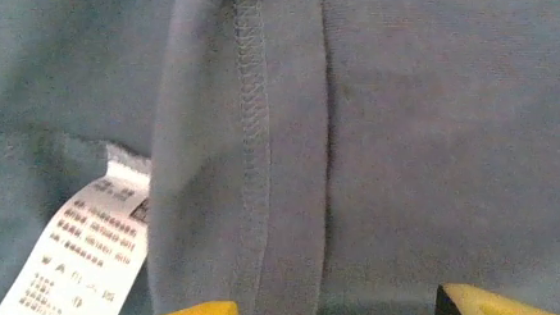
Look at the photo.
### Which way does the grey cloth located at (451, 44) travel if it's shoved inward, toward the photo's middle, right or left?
Left.

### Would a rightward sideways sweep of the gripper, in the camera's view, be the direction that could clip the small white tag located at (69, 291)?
No.

